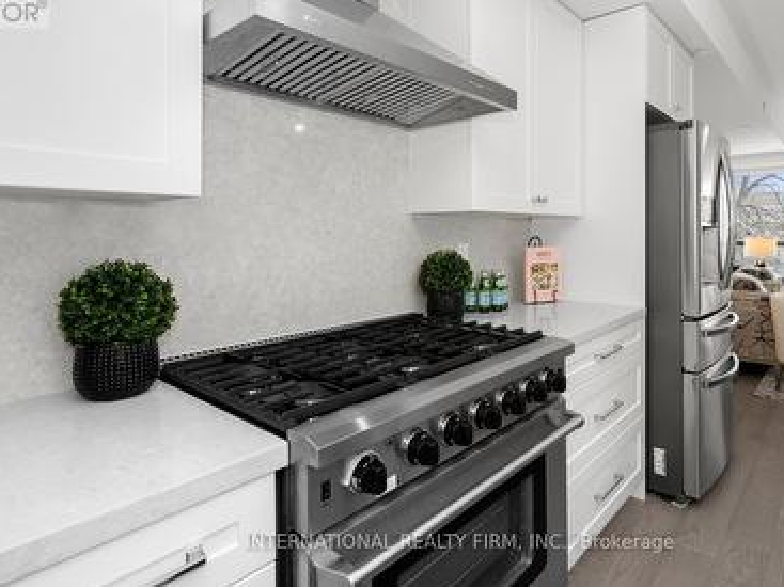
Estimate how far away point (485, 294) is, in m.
2.173
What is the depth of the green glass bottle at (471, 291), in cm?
216.8
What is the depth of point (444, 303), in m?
1.980
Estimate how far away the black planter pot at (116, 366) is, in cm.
106.3
